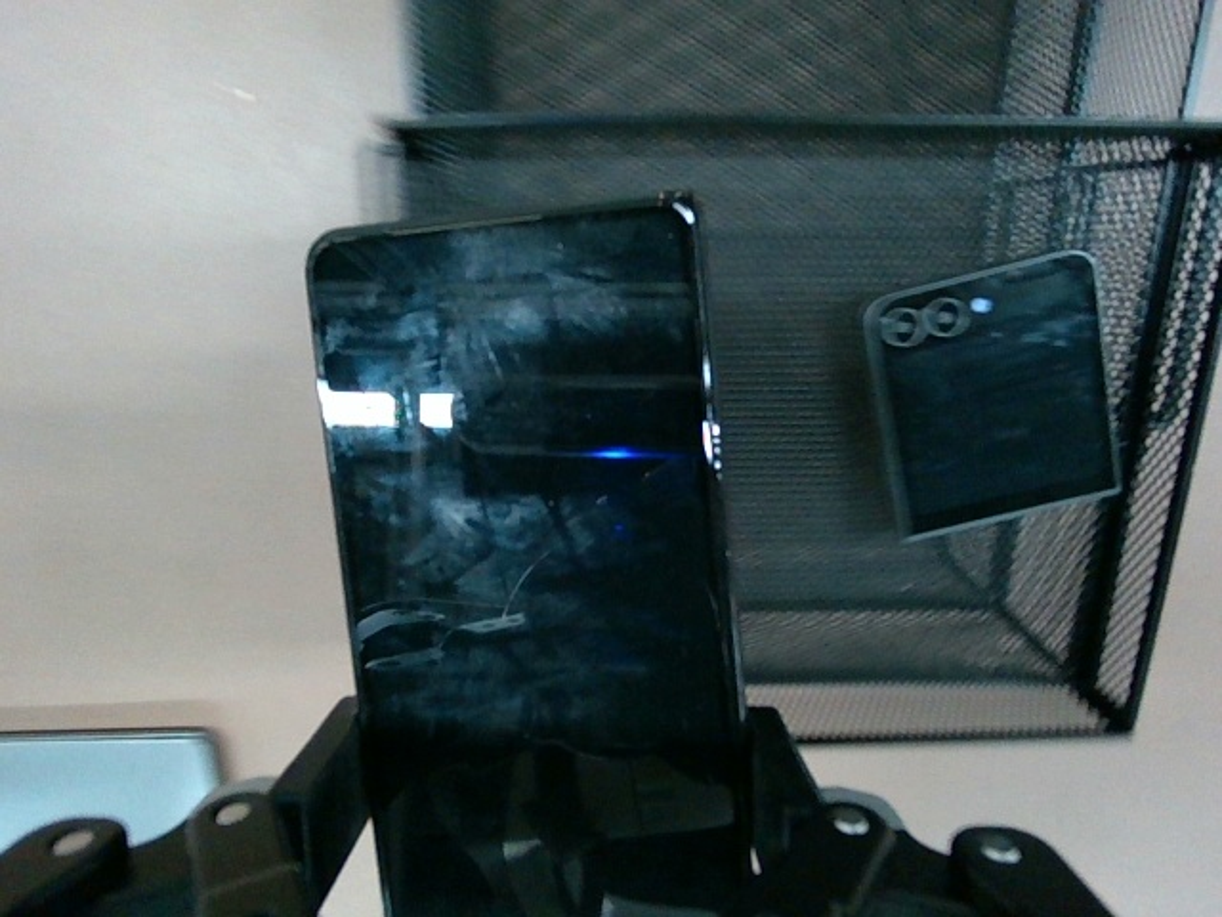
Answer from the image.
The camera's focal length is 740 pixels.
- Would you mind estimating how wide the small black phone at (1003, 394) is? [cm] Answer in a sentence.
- Measured across, the small black phone at (1003, 394) comes to 7.2cm.
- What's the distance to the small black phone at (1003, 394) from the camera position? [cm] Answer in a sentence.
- The estimated depth of the small black phone at (1003, 394) from the camera is 23.5cm.
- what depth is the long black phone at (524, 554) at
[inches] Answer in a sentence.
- The long black phone at (524, 554) has a depth from the camera of 5.6in.
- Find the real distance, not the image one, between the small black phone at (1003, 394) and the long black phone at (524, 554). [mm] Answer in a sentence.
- The distance of the small black phone at (1003, 394) from the long black phone at (524, 554) is about 173mm.
